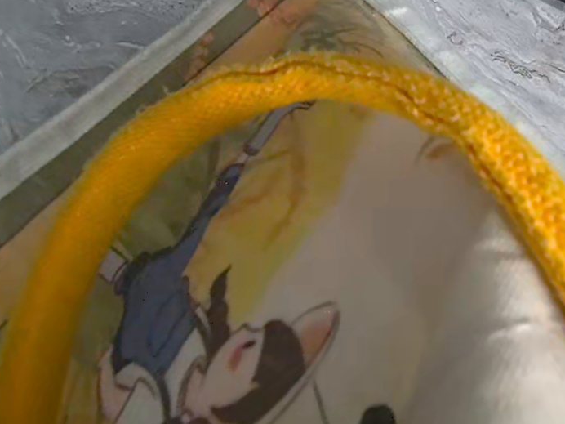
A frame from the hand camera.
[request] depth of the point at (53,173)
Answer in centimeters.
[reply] 32.1 cm
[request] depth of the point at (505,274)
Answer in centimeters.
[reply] 8.5 cm
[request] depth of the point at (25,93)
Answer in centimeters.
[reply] 33.0 cm
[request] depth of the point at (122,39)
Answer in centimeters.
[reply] 35.5 cm
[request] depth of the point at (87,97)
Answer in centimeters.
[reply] 33.3 cm
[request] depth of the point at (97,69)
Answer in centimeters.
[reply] 34.5 cm
